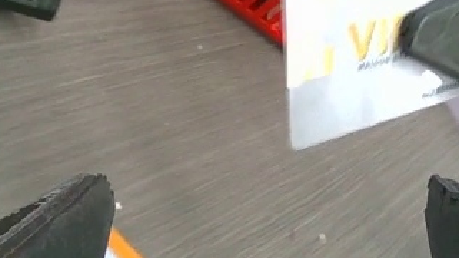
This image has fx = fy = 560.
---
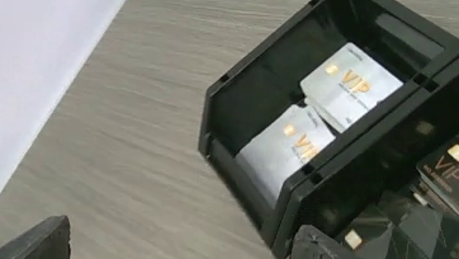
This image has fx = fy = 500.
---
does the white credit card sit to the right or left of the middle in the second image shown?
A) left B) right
B

